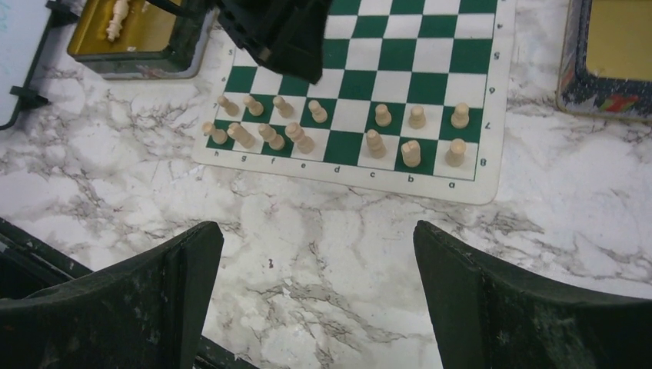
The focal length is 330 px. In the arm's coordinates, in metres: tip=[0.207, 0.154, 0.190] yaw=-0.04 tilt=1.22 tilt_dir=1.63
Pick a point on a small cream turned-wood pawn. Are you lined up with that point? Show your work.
Small cream turned-wood pawn: at (270, 136)
Going straight down, the gripper lands at: (373, 266)
Error right in the picture ≈ -0.093 m
Error up in the picture ≈ 0.128 m
Picture right, in the arm's axes = (cos(yaw), sin(yaw)) = (cos(-0.04), sin(-0.04)) = (0.999, -0.040)
Picture up, in the arm's axes = (-sin(yaw), cos(yaw)) = (0.040, 0.999)
Move = error right * picture right + error up * picture up = -0.093 * (0.999, -0.040) + 0.128 * (0.040, 0.999) = (-0.088, 0.132) m
Target = tip + move = (0.207, 0.154) + (-0.088, 0.132) = (0.119, 0.286) m
Length of the move = sqrt((-0.088)^2 + 0.132^2) = 0.159 m
Lined up (within 0.02 m)? 0.159 >= 0.02, so no
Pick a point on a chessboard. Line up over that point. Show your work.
Chessboard: at (392, 128)
Going straight down, the gripper lands at: (373, 266)
Error right in the picture ≈ 0.027 m
Error up in the picture ≈ 0.134 m
Picture right, in the arm's axes = (cos(yaw), sin(yaw)) = (cos(-0.04), sin(-0.04)) = (0.999, -0.040)
Picture up, in the arm's axes = (-sin(yaw), cos(yaw)) = (0.040, 0.999)
Move = error right * picture right + error up * picture up = 0.027 * (0.999, -0.040) + 0.134 * (0.040, 0.999) = (0.032, 0.133) m
Target = tip + move = (0.207, 0.154) + (0.032, 0.133) = (0.239, 0.287) m
Length of the move = sqrt(0.032^2 + 0.133^2) = 0.137 m
Lined up to begin with (within 0.02 m)? 0.137 >= 0.02, so no
